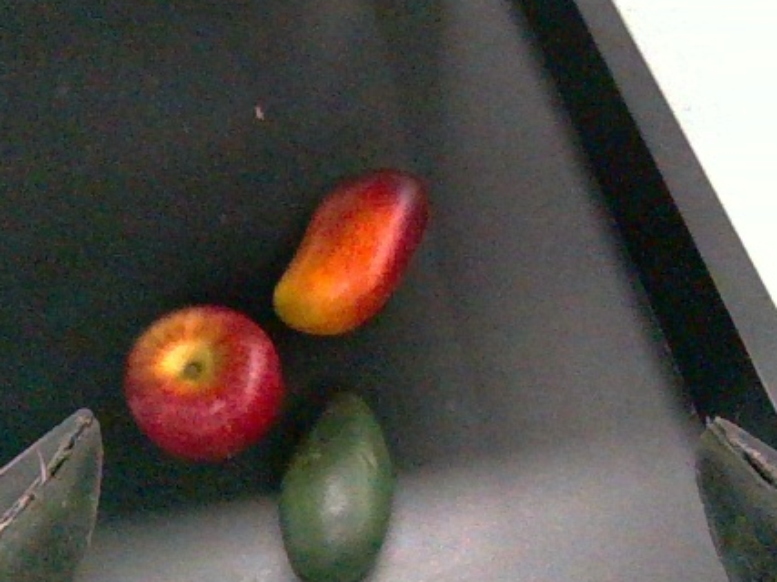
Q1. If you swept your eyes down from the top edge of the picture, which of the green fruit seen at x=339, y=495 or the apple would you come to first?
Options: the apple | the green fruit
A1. the apple

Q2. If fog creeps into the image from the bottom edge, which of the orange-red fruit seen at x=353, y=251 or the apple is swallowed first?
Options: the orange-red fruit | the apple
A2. the apple

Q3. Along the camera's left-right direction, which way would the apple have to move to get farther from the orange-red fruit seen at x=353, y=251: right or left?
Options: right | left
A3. left

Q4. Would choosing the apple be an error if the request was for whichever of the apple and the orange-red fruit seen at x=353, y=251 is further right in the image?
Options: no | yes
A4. yes

